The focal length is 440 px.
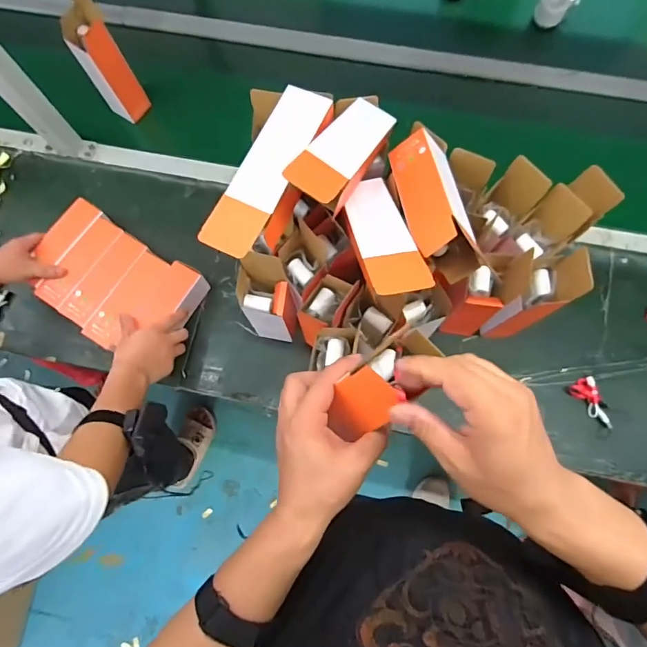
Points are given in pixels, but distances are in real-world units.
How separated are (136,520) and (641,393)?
144.7 cm

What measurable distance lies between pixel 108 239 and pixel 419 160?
54.1cm

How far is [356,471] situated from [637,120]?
5.125ft

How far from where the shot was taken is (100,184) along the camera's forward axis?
83.8 cm

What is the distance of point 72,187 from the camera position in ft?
2.750

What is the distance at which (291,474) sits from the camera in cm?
38.0

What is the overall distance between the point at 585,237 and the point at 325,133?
585 mm

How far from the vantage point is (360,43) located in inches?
36.91

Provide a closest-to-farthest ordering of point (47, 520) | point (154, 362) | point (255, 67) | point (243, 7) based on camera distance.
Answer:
point (47, 520), point (154, 362), point (255, 67), point (243, 7)

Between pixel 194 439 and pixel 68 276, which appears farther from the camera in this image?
pixel 194 439

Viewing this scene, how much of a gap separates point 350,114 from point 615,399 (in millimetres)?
622

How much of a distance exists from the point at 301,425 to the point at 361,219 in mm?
278

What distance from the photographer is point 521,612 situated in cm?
30.8

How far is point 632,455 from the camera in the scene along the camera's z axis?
27.82 inches

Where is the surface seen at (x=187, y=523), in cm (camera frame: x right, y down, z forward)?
(-44.3, 65.0, 142.5)

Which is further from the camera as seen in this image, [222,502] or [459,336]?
[222,502]

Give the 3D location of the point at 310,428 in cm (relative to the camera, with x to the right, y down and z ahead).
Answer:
(-1.2, 9.2, 38.2)

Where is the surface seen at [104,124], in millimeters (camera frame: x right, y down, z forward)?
(-446, -405, 891)

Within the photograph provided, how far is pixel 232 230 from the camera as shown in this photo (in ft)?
1.668

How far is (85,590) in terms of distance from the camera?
1.408m

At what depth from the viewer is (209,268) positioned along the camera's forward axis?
2.725ft

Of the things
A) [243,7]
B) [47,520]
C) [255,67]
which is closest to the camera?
[47,520]

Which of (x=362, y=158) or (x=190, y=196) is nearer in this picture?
(x=362, y=158)
